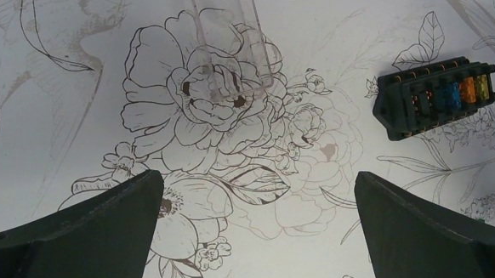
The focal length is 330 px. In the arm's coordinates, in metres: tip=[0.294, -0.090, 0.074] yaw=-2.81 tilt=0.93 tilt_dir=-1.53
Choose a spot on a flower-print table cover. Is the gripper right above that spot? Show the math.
Flower-print table cover: pixel (259, 255)
Going straight down, the gripper lands at: (211, 165)
Error right in the picture ≈ 0.034 m
Error up in the picture ≈ -0.064 m
Picture right, in the arm's axes = (cos(yaw), sin(yaw)) = (cos(-2.81), sin(-2.81)) = (-0.946, -0.326)
Picture up, in the arm's axes = (-sin(yaw), cos(yaw)) = (0.326, -0.946)
Move = error right × picture right + error up × picture up = 0.034 × (-0.946, -0.326) + (-0.064) × (0.326, -0.946) = (-0.053, 0.049) m
Target = tip + move = (0.294, -0.090) + (-0.053, 0.049) = (0.241, -0.041) m
Distance to move = √((-0.053)² + 0.049²) = 0.072 m
Lined up (within 0.02 m)? 0.072 ≥ 0.02, so no
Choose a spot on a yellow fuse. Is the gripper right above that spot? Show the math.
Yellow fuse: pixel (468, 97)
Going straight down, the gripper lands at: (211, 165)
Error right in the picture ≈ 0.190 m
Error up in the picture ≈ 0.049 m
Picture right, in the arm's axes = (cos(yaw), sin(yaw)) = (cos(-2.81), sin(-2.81)) = (-0.946, -0.326)
Picture up, in the arm's axes = (-sin(yaw), cos(yaw)) = (0.326, -0.946)
Move = error right × picture right + error up × picture up = 0.190 × (-0.946, -0.326) + 0.049 × (0.326, -0.946) = (-0.164, -0.108) m
Target = tip + move = (0.294, -0.090) + (-0.164, -0.108) = (0.130, -0.198) m
Distance to move = √((-0.164)² + (-0.108)²) = 0.196 m
Lined up (within 0.02 m)? 0.196 ≥ 0.02, so no
